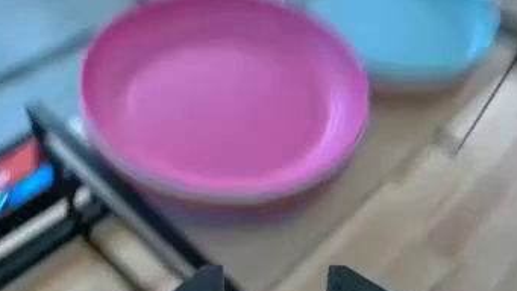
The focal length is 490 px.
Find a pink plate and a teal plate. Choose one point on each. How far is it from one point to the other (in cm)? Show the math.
Pink plate: pixel (225, 84), depth ≈ 35.9 cm
Teal plate: pixel (407, 9), depth ≈ 44.9 cm
Difference across the image ≈ 18.8 cm
Depth difference = 44.9 − 35.9 = 9.0 cm
Straight-line distance = √(difference across the image² + depth difference²) = √(18.8² + 9.0²) = 20.8 cm
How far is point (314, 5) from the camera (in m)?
0.445
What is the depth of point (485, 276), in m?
0.481
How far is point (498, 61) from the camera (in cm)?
44.9
